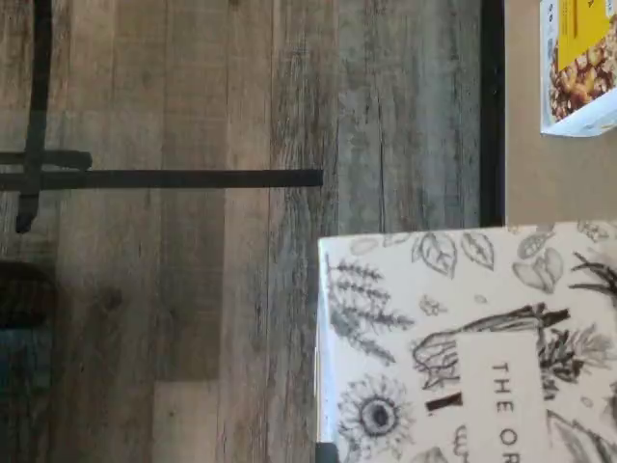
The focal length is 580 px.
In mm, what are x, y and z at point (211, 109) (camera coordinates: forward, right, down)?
(614, -111, -140)

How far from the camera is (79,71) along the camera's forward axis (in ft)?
2.006

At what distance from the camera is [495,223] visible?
0.588 m

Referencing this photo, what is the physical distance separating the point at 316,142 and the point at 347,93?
6.3cm

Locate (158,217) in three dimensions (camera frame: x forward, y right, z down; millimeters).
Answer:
(600, -163, -25)

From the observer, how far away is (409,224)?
614 millimetres

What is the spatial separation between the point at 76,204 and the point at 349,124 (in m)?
0.294

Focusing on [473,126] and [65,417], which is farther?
[473,126]

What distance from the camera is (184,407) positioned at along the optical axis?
1.908 ft

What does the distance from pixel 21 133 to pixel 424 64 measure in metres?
0.428

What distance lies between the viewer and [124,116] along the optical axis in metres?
0.609

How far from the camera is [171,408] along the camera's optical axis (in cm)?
58.1

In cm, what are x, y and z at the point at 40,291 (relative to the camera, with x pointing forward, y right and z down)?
(50.7, -24.0, 4.3)

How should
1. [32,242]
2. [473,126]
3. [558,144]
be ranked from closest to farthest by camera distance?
1. [558,144]
2. [32,242]
3. [473,126]

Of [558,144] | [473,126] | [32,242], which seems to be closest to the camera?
[558,144]

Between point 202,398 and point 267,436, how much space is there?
7.5 centimetres

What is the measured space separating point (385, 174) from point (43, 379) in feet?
1.318

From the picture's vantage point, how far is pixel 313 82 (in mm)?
622

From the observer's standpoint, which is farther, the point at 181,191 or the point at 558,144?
the point at 181,191

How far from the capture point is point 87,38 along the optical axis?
24.24 inches

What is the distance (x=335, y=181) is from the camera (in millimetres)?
613

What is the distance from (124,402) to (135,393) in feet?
0.044

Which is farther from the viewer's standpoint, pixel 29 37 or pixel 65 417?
pixel 29 37
